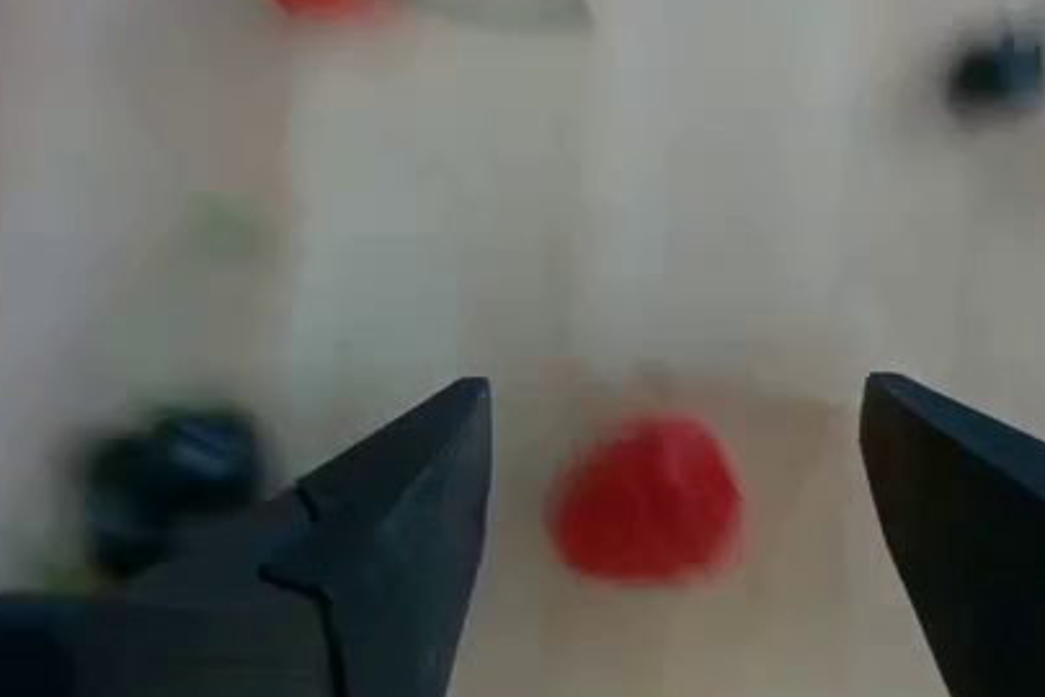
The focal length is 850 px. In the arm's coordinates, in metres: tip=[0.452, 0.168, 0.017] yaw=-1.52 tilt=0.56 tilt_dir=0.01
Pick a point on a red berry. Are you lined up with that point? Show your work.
Red berry: at (643, 496)
Going straight down, the gripper lands at: (687, 428)
Gap right in the picture: about -0.007 m
Gap up in the picture: about -0.010 m
Picture right, in the arm's axes = (cos(yaw), sin(yaw)) = (cos(-1.52), sin(-1.52)) = (0.051, -0.999)
Picture up, in the arm's axes = (-sin(yaw), cos(yaw)) = (0.999, 0.051)
Move = gap right * picture right + gap up * picture up = -0.007 * (0.051, -0.999) + (-0.010) * (0.999, 0.051) = (-0.010, 0.006) m
New position = tip + move = (0.452, 0.168) + (-0.010, 0.006) = (0.442, 0.174) m
Length of the move = sqrt((-0.010)^2 + 0.006^2) = 0.012 m
Lined up (within 0.02 m)? 0.012 < 0.02, so yes
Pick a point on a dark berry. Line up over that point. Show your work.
Dark berry: at (171, 463)
Going straight down, the gripper lands at: (687, 428)
Gap right in the picture: about -0.068 m
Gap up in the picture: about -0.006 m
Picture right, in the arm's axes = (cos(yaw), sin(yaw)) = (cos(-1.52), sin(-1.52)) = (0.051, -0.999)
Picture up, in the arm's axes = (-sin(yaw), cos(yaw)) = (0.999, 0.051)
Move = gap right * picture right + gap up * picture up = -0.068 * (0.051, -0.999) + (-0.006) * (0.999, 0.051) = (-0.009, 0.068) m
New position = tip + move = (0.452, 0.168) + (-0.009, 0.068) = (0.443, 0.236) m
Length of the move = sqrt((-0.009)^2 + 0.068^2) = 0.069 m
Lined up before moving (within 0.02 m)? 0.069 >= 0.02, so no
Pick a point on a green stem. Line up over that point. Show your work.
Green stem: at (499, 6)
Going straight down, the gripper lands at: (687, 428)
Gap right in the picture: about -0.030 m
Gap up in the picture: about 0.071 m
Picture right, in the arm's axes = (cos(yaw), sin(yaw)) = (cos(-1.52), sin(-1.52)) = (0.051, -0.999)
Picture up, in the arm's axes = (-sin(yaw), cos(yaw)) = (0.999, 0.051)
Move = gap right * picture right + gap up * picture up = -0.030 * (0.051, -0.999) + 0.071 * (0.999, 0.051) = (0.069, 0.034) m
New position = tip + move = (0.452, 0.168) + (0.069, 0.034) = (0.521, 0.202) m
Length of the move = sqrt(0.069^2 + 0.034^2) = 0.077 m
Lined up before moving (within 0.02 m)? 0.077 >= 0.02, so no
